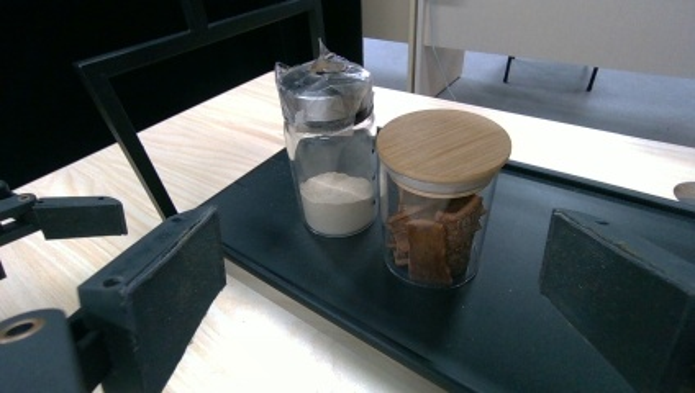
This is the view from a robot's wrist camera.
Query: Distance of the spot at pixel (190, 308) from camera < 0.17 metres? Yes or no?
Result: yes
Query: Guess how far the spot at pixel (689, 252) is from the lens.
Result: About 220 millimetres.
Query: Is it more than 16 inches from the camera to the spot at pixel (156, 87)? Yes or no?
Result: yes
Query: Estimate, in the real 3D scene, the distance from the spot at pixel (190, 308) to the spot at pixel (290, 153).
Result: 158 millimetres or so.
